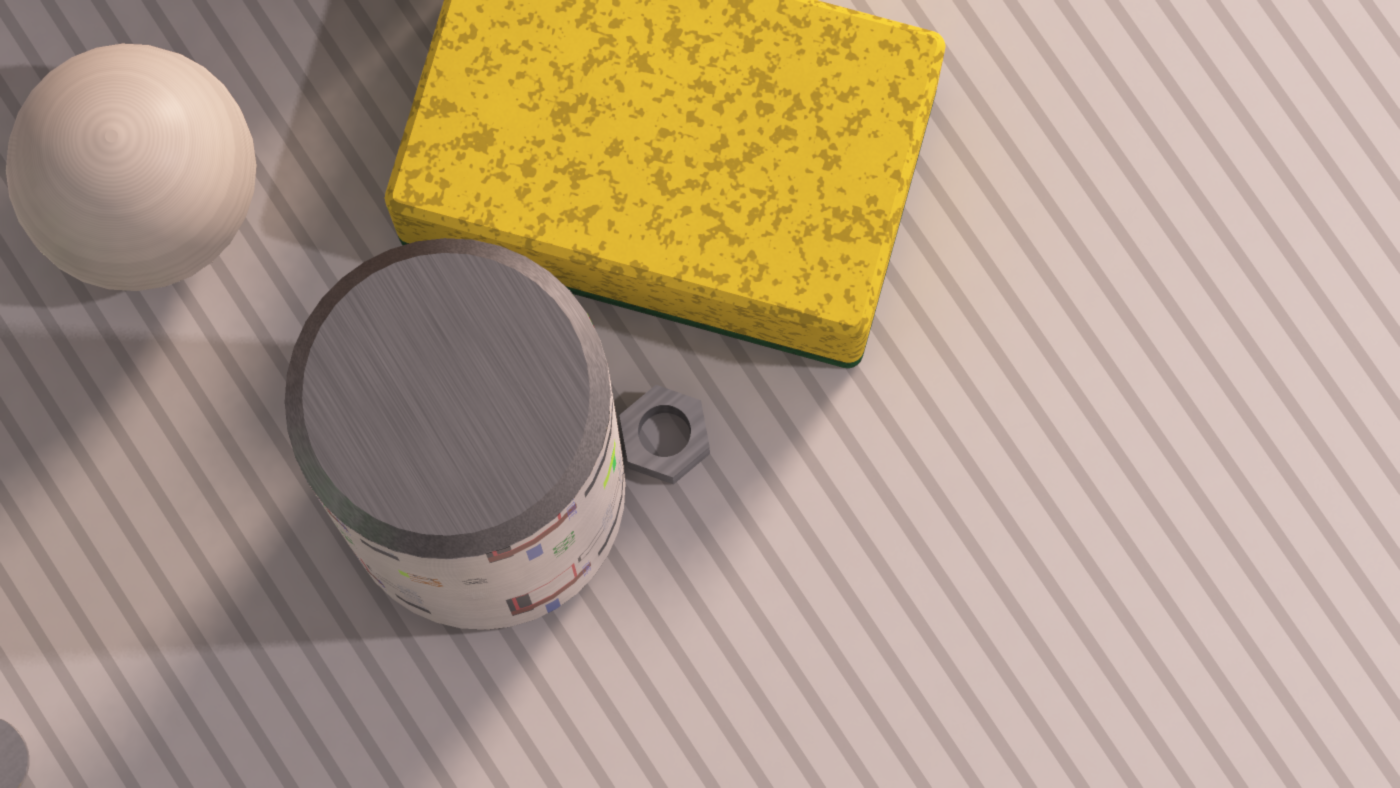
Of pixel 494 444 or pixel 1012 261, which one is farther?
pixel 1012 261

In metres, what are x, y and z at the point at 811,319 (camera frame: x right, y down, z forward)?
(0.025, -0.017, 0.837)

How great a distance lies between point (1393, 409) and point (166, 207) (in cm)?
28.8

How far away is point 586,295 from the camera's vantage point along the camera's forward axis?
2.869ft

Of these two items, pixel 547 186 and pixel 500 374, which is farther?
pixel 547 186

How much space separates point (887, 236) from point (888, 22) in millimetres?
50

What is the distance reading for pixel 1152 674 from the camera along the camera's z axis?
0.86m

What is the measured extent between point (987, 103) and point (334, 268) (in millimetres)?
160

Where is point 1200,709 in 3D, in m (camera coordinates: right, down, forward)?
(0.115, 0.073, 0.859)

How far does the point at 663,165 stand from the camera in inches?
33.19

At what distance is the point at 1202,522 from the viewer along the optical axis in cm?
86.7

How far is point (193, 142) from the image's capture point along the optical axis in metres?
0.83

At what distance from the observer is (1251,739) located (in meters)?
0.86

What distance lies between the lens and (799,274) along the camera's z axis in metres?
0.84

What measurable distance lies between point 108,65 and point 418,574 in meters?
0.15

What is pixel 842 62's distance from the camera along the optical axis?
847 mm
